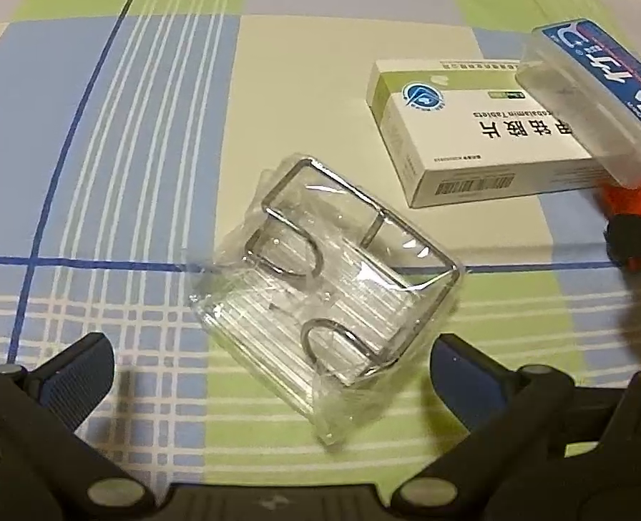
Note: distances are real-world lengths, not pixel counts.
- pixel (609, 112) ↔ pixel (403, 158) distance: 4 in
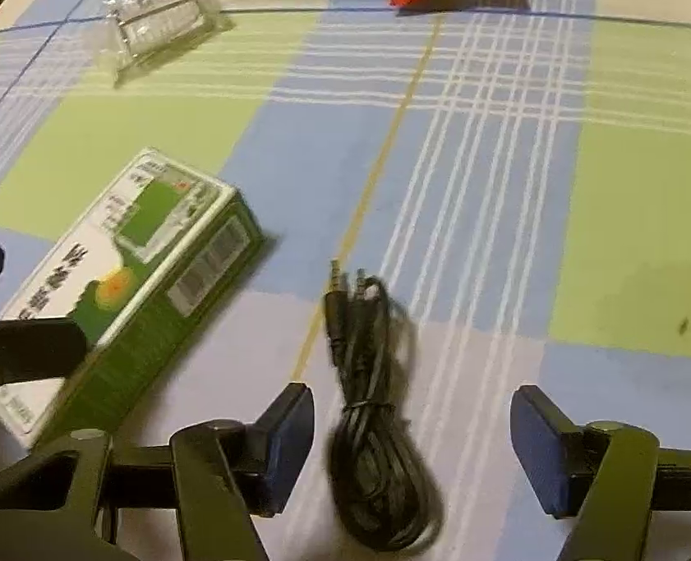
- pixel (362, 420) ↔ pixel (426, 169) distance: 4 in
